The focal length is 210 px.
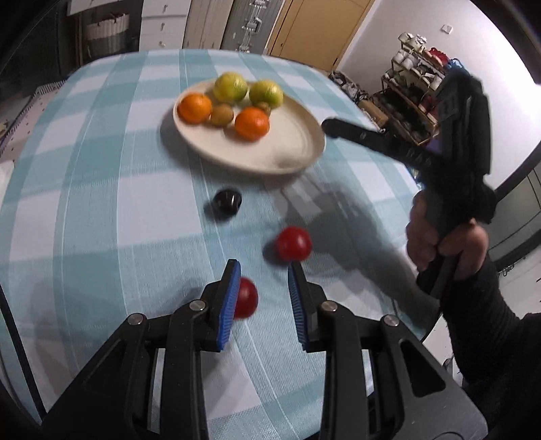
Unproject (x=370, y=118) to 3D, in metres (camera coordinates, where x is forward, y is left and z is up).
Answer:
(1.453, -0.883, 0.785)

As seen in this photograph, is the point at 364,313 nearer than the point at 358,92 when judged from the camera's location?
Yes

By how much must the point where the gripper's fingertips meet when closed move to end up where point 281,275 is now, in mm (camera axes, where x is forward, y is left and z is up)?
(51, -15, -22)

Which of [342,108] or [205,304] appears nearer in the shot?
[205,304]

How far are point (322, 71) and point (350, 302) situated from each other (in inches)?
114.00

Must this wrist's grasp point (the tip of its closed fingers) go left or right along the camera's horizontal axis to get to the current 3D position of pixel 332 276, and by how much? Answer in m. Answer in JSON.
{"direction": "right", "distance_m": 0.069}

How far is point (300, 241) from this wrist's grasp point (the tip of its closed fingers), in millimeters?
53

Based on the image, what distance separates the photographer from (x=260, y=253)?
186mm

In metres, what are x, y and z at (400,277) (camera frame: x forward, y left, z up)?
(0.227, -0.182, -0.087)

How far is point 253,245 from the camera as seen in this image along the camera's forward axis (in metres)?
0.188

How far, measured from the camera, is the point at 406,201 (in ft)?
1.059

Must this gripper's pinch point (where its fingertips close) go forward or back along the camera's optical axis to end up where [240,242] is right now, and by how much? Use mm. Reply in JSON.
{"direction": "forward", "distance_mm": 55}

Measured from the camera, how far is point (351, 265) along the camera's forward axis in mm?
211

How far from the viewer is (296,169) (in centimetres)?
22.0

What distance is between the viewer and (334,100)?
0.448m

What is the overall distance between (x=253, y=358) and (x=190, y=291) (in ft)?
0.243

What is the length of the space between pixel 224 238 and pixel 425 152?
18.3cm

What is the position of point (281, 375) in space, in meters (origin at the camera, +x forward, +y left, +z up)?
(0.133, -0.013, -0.135)

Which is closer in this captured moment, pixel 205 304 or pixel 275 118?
pixel 205 304

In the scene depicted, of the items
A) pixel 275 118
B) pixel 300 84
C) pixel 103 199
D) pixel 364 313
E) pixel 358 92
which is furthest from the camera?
pixel 358 92

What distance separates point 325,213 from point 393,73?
6.589 feet

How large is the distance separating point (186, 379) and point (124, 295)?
12.4cm

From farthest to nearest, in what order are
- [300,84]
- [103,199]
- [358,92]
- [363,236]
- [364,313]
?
[358,92], [300,84], [363,236], [364,313], [103,199]

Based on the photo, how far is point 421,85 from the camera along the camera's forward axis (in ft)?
3.683

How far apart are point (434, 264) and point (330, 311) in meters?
0.166

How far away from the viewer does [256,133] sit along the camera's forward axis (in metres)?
0.235

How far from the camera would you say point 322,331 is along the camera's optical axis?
0.070 metres
